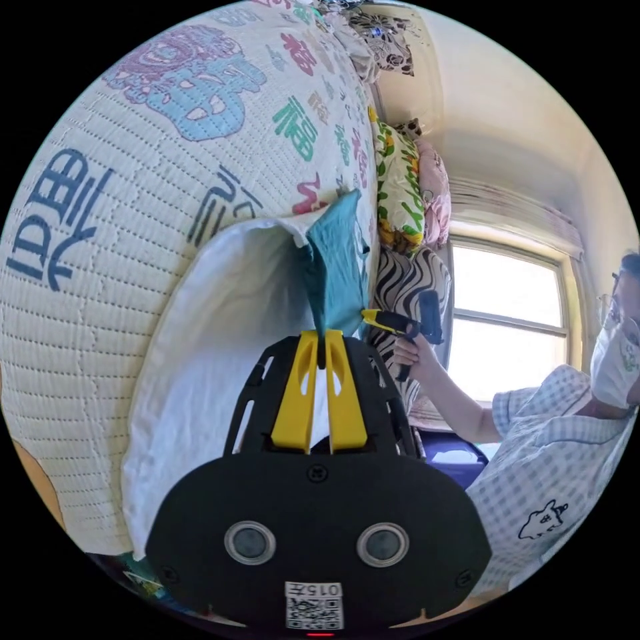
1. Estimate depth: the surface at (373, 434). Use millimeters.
62 millimeters
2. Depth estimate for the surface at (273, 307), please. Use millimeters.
211 millimeters
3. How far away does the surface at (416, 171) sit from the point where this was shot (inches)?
35.7 inches
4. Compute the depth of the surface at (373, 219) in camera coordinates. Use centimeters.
77.2 centimeters
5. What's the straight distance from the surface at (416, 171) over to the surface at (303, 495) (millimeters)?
1535 millimeters
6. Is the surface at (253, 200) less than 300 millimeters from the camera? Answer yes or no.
yes
